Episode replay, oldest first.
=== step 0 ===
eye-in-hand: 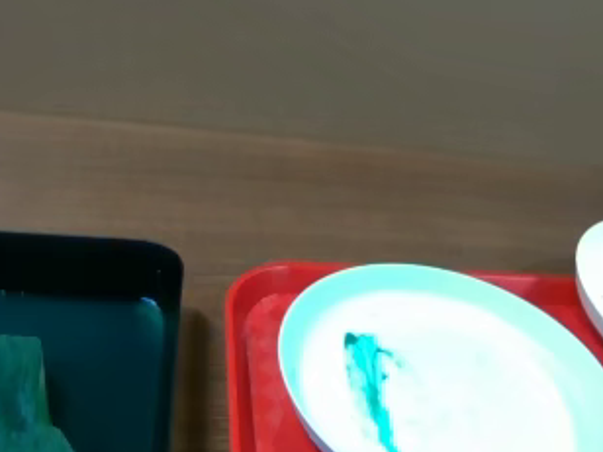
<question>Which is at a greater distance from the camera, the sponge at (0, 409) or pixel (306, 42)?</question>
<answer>Pixel (306, 42).</answer>
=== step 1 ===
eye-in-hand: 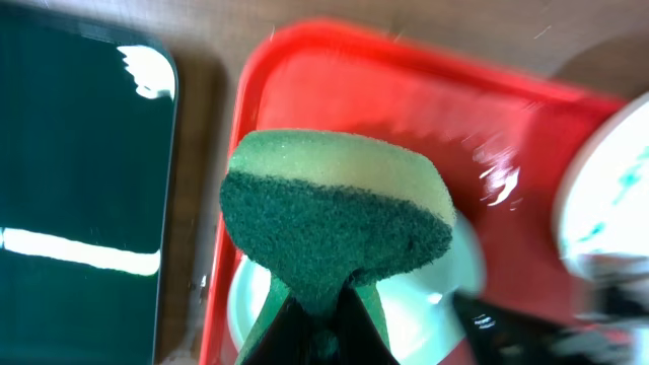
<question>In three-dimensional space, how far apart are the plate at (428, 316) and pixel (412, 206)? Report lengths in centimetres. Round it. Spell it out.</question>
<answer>Twenty-four centimetres.</answer>
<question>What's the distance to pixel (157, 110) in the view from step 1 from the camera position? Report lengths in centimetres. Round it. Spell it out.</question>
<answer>Twenty centimetres.</answer>
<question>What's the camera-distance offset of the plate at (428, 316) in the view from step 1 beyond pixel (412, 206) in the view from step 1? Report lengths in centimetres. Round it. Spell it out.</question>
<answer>Twenty centimetres.</answer>
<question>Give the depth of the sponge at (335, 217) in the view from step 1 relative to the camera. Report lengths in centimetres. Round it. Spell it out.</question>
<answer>Seven centimetres.</answer>
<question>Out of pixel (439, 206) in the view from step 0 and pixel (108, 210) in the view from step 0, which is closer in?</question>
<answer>Pixel (108, 210) in the view from step 0.</answer>
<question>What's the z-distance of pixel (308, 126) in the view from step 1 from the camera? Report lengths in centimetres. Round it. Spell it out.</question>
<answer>Twenty-two centimetres.</answer>
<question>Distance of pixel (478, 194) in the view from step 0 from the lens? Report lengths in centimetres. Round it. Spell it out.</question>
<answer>Fifty-eight centimetres.</answer>
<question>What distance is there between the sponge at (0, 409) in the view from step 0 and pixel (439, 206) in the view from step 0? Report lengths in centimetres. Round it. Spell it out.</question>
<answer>Thirty-nine centimetres.</answer>
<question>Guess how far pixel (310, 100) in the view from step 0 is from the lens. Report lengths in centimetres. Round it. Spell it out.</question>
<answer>Sixty-one centimetres.</answer>
